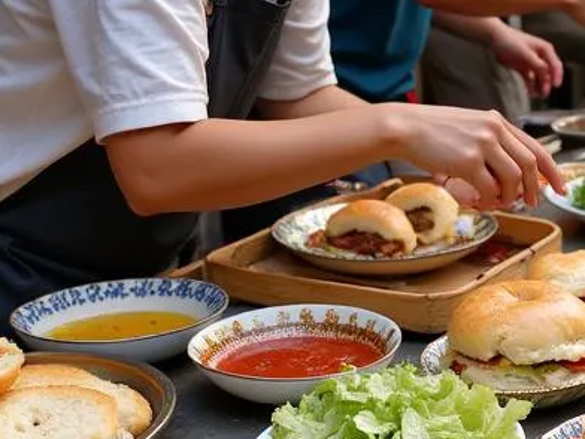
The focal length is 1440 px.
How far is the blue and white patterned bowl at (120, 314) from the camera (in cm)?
245.7
